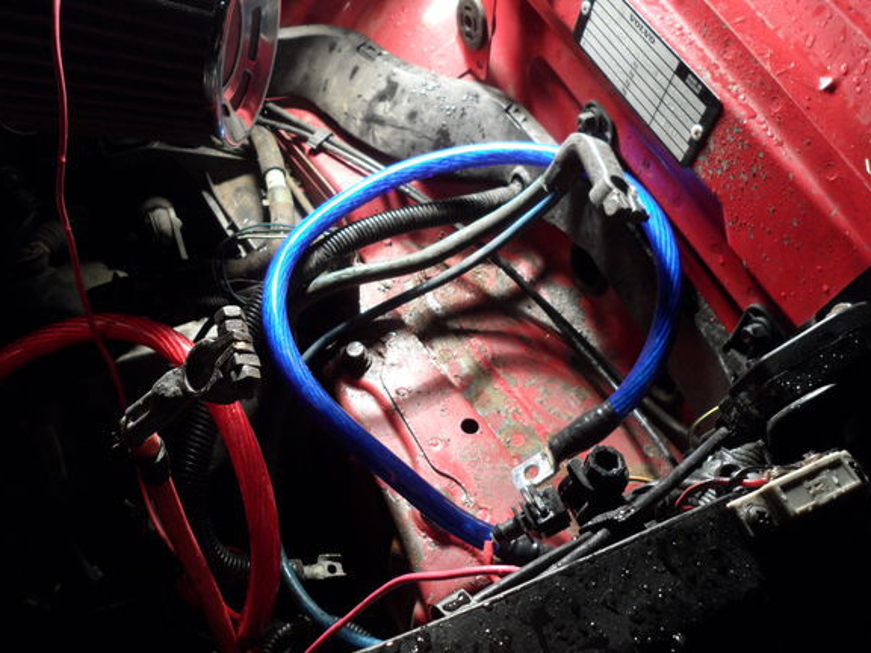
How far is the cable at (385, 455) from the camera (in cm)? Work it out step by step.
Endpoints: (342, 443), (634, 178)
Physical size ≈ 26.3 cm
Apparent size = √((634 − 342)² + (443 − 178)²) = 394 px
Focal length ≈ 760 px
Distance from the camera = focal length × physical size ÷ apparent size = 760 × 26.3 ÷ 394 = 50.7 cm
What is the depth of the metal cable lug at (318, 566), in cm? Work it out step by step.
Endpoints: (295, 571), (343, 564)
Physical size ≈ 4.5 cm
Apparent size = √((343 − 295)² + (571 − 564)²) = 49 px
Distance from the camera = focal length × physical size ÷ apparent size = 760 × 4.5 ÷ 49 = 69.8 cm
